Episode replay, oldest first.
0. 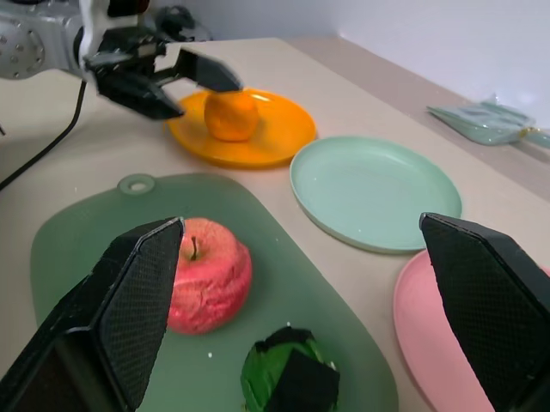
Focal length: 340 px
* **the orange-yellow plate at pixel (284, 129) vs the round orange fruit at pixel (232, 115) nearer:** the round orange fruit
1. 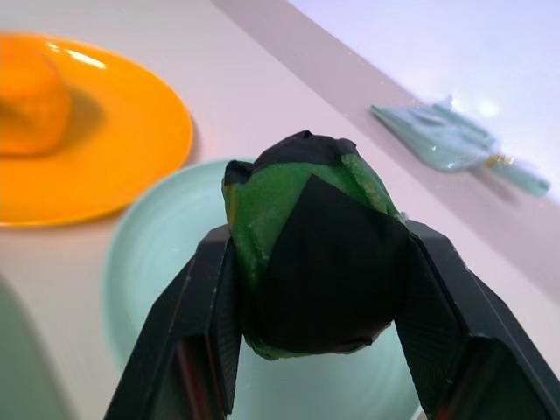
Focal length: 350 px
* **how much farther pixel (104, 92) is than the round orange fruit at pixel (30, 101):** 8.4 centimeters
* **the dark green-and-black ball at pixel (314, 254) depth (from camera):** 7.3 centimeters
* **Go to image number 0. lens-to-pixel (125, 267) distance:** 6.7 centimeters
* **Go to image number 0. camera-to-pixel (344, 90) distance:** 63.5 centimeters
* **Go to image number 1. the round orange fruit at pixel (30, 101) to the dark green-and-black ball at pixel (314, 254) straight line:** 22.6 centimeters
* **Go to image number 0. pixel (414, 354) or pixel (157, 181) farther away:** pixel (157, 181)
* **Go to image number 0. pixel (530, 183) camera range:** 46.4 centimeters
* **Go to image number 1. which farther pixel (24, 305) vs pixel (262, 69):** pixel (262, 69)
